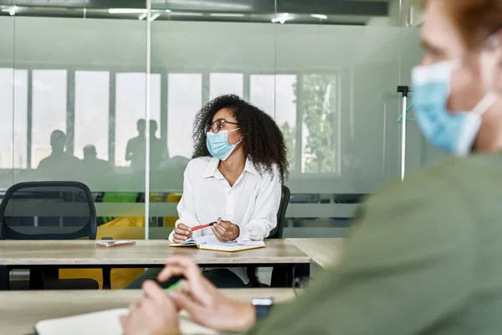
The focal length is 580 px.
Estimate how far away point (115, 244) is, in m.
2.71
